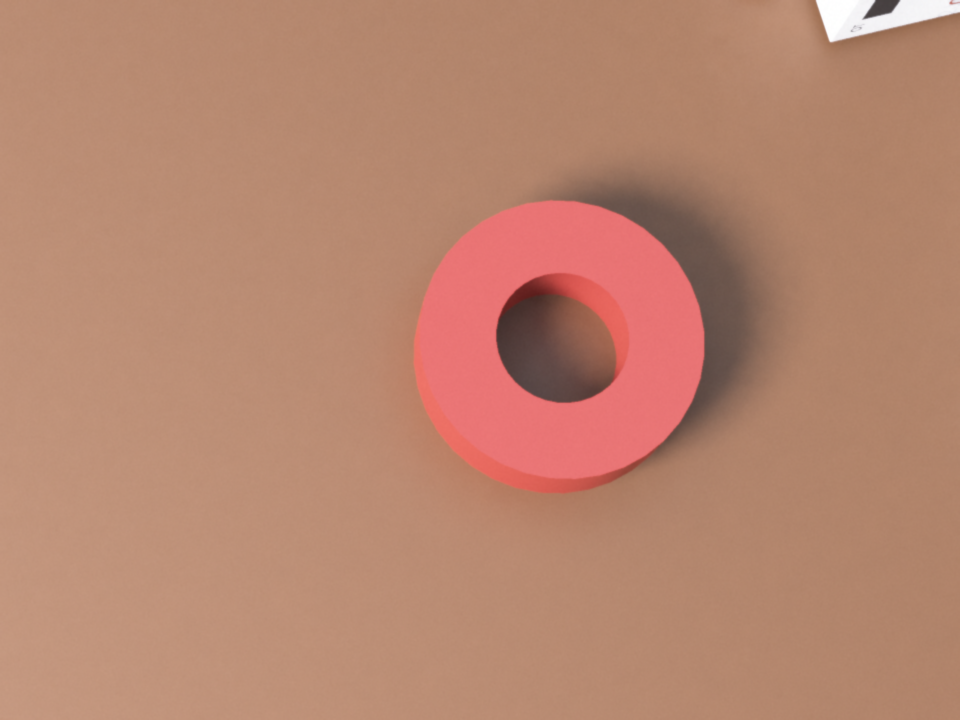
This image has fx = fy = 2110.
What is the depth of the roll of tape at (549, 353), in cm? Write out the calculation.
True size ≈ 7.0 cm
Edges: (460, 455), (652, 236)
Size in pixels = √((652 − 460)² + (455 − 236)²) = 291 px
Depth = focal length × true size / size in pixels = 2110 × 7.0 / 291 = 50.8 cm
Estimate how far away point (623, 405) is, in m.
0.499
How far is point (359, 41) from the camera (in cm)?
53.5
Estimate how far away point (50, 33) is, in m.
0.527
